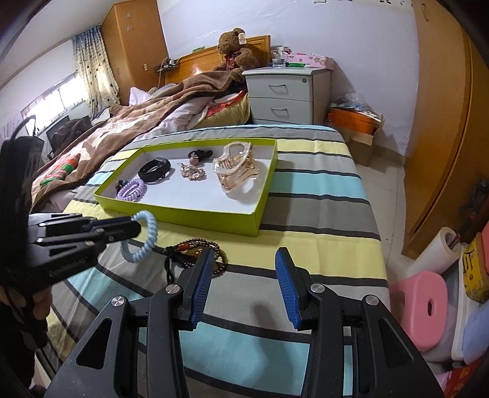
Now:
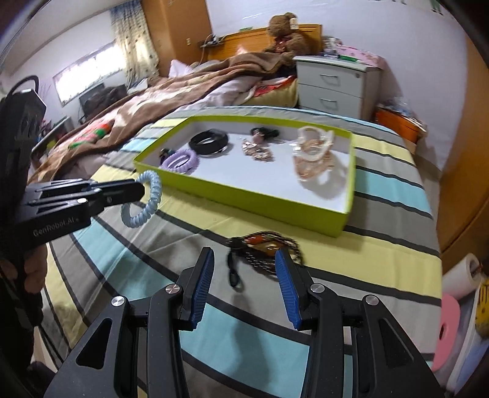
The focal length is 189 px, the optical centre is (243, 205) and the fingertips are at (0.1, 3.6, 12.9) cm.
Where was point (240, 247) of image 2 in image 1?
[172, 254]
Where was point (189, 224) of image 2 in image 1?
[139, 241]
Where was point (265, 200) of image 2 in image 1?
[193, 214]
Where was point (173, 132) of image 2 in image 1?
[126, 164]
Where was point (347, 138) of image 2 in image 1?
[272, 145]
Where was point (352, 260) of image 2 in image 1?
[271, 254]
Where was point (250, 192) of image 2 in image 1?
[181, 209]
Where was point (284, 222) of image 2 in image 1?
[211, 230]
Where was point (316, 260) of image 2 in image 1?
[237, 257]
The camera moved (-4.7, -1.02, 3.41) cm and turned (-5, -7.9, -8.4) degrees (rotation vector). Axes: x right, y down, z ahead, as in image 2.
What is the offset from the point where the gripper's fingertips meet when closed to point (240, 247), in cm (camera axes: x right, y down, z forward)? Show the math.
In image 1: (172, 254)
Lens distortion: too large to triangulate
Depth ≈ 15.6 cm
Right of the camera = (x - centre x) · depth / focal length = (240 - 243) · 15.6 / 189 = -0.2 cm
Down from the camera = (y - centre y) · depth / focal length = (247 - 205) · 15.6 / 189 = 3.5 cm
From the fingertips = (right, down, depth) - fingertips = (-0.2, 3.5, 15.6) - (0.1, 3.6, 12.9) = (-0.3, -0.1, 2.7) cm
Is that point where the fingertips would close? no
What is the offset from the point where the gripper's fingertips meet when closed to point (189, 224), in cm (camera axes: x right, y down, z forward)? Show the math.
In image 1: (139, 241)
Lens distortion: too large to triangulate
Depth ≈ 18.5 cm
Right of the camera = (x - centre x) · depth / focal length = (189 - 243) · 18.5 / 189 = -5.3 cm
Down from the camera = (y - centre y) · depth / focal length = (224 - 205) · 18.5 / 189 = 1.9 cm
From the fingertips = (right, down, depth) - fingertips = (-5.3, 1.9, 18.5) - (0.1, 3.6, 12.9) = (-5.4, -1.7, 5.6) cm
Is that point where the fingertips would close? no
